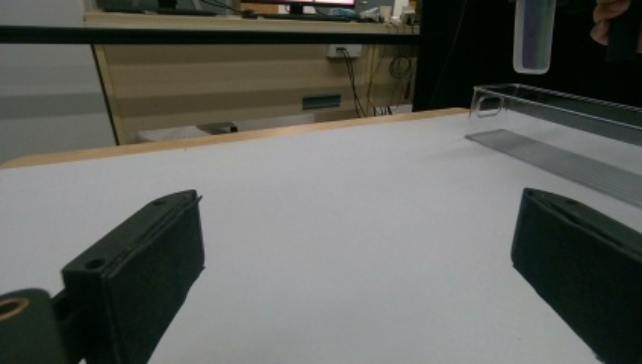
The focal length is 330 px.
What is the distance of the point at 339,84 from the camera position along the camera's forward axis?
164.7 centimetres

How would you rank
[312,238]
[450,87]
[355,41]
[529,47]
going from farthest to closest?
1. [450,87]
2. [355,41]
3. [529,47]
4. [312,238]

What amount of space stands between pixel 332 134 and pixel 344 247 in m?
0.260

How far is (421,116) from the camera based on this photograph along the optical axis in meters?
0.651

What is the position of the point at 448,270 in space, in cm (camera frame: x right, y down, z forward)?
(8.9, 6.2, 22.6)

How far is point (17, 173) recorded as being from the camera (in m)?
0.322

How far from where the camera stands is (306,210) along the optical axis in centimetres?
28.9

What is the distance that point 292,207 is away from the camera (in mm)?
291

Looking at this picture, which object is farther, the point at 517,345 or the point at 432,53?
the point at 432,53

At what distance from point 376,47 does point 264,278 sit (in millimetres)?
1630

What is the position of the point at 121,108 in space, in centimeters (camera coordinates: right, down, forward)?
(-77.2, -28.3, 126.8)

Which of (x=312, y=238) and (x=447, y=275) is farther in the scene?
(x=312, y=238)

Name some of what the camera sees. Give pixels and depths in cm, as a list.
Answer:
- case (532, 34): 38.4 cm
- tray (560, 129): 36.6 cm

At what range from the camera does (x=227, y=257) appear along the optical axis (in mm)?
229

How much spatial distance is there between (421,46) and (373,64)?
11.05 inches

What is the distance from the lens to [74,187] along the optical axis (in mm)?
304

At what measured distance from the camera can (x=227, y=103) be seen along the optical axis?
4.751 ft

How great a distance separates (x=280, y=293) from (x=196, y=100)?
1.345 m
